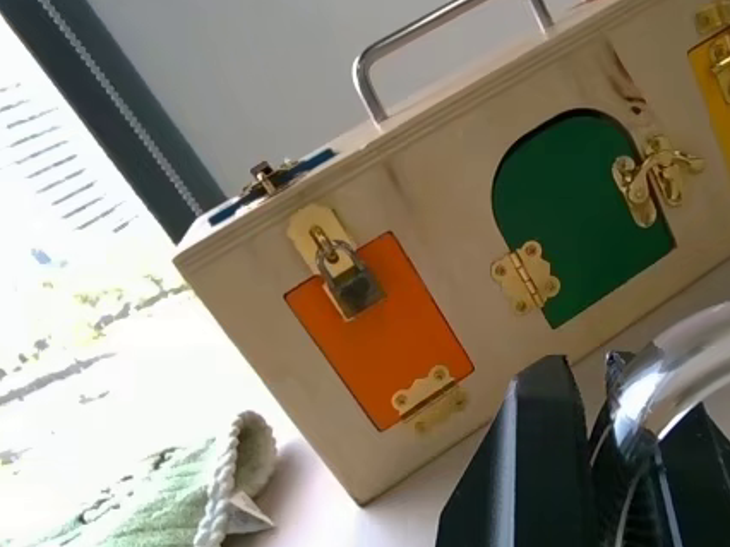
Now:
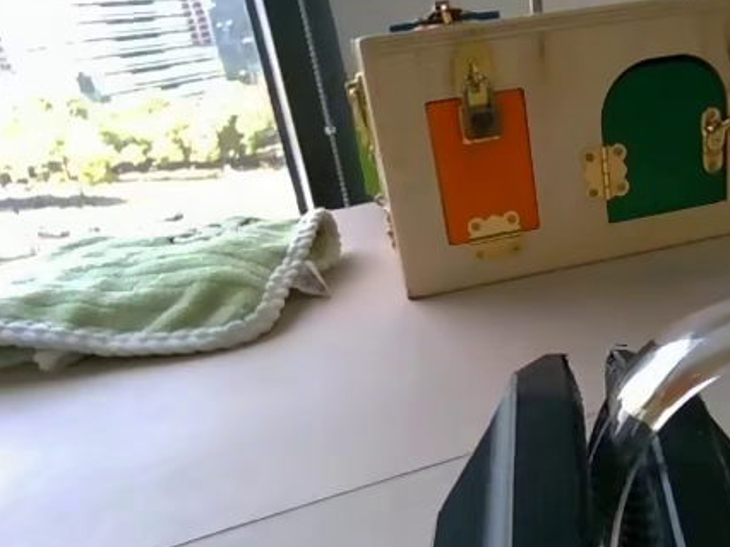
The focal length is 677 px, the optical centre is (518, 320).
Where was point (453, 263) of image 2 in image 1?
[392, 449]
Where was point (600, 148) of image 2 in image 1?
[509, 255]
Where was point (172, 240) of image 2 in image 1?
[82, 519]
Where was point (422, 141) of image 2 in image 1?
[297, 336]
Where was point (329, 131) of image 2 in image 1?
hidden
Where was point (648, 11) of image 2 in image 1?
[501, 84]
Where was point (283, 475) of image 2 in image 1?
out of view
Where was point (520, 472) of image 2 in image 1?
on the gripper
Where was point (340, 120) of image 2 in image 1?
hidden
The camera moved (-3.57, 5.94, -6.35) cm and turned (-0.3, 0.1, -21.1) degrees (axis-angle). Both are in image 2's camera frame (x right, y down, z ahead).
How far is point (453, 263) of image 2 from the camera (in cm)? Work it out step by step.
Match in image 1: (392, 449)
Lens distortion: small
Without the rotation = (392, 449) rotated by (0.3, -0.1, 21.1) degrees = (354, 391)
Disparity in y = 391 - 263 = 128 px
Pixels from centre = 391 - 320 = 71 px
Depth = (focal length * move down - pixels from centre * move ahead) / disparity = (677 * 5.94 - 71 * (-6.35)) / 128 = (4021.38 - (-450.85)) / 128 = 4472.23 / 128 = 34.9 cm
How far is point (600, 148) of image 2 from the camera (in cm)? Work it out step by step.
Match in image 1: (509, 255)
Lens distortion: small
Without the rotation = (509, 255) rotated by (0.3, -0.1, 21.1) degrees = (533, 252)
Disparity in y = 252 - 148 = 104 px
Pixels from centre = 252 - 320 = -68 px
Depth = (focal length * move down - pixels from centre * move ahead) / disparity = (677 * 5.94 - (-68) * (-6.35)) / 104 = (4021.38 - 431.8) / 104 = 3589.58 / 104 = 34.5 cm
